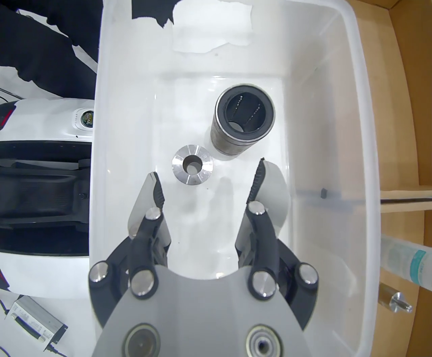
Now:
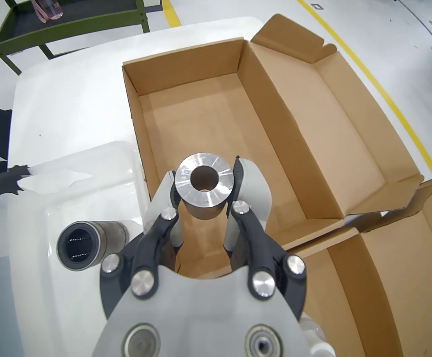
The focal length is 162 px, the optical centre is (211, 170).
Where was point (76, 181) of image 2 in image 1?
[227, 43]
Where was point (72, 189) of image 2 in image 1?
[207, 57]
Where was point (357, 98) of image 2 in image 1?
out of view
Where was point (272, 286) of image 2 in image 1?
on the gripper
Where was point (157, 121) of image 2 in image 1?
hidden
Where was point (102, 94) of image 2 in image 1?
out of view
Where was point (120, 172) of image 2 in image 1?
[271, 56]
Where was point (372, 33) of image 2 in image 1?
out of view
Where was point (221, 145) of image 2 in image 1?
hidden
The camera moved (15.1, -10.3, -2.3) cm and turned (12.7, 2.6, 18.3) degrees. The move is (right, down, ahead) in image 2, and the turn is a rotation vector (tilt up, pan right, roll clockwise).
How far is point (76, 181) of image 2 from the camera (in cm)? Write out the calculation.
Match in image 1: (227, 43)
Lens distortion: too large to triangulate
Depth: about 20.6 cm
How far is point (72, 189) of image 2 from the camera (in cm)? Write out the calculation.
Match in image 1: (207, 57)
Lens distortion: too large to triangulate
Depth: about 22.2 cm
